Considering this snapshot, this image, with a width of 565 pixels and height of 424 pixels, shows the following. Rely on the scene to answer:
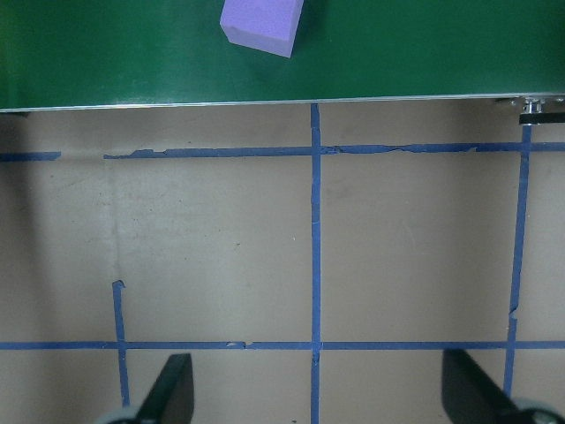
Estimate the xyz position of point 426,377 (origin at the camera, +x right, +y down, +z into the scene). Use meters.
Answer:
(0.177, 0.209, 0.513)

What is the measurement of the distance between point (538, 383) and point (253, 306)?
1.212ft

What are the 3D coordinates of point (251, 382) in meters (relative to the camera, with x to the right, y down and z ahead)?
(-0.045, 0.219, 0.522)

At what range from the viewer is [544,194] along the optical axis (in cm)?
47.5

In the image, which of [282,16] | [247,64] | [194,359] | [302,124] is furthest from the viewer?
[194,359]

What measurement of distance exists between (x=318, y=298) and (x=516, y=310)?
0.24m

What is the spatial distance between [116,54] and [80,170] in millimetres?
161

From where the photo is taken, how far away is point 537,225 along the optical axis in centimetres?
48.1

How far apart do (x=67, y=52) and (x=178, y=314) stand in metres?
0.32

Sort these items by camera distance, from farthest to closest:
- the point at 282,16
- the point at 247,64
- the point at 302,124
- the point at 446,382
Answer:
the point at 302,124 > the point at 247,64 > the point at 282,16 > the point at 446,382

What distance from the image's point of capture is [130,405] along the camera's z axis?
1.748ft

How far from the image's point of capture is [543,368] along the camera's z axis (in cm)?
50.7

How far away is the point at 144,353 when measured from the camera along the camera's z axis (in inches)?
20.53

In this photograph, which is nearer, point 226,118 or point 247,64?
point 247,64

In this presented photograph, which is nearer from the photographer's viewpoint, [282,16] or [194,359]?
[282,16]

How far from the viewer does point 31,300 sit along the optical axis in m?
0.52

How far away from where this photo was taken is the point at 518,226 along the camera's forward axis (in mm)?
482

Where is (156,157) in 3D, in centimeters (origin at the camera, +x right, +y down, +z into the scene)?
(-15.3, -6.3, 48.3)

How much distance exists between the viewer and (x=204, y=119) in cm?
47.5

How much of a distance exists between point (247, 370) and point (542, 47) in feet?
1.58

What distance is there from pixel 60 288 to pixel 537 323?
59.3 cm

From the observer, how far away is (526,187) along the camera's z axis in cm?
47.5
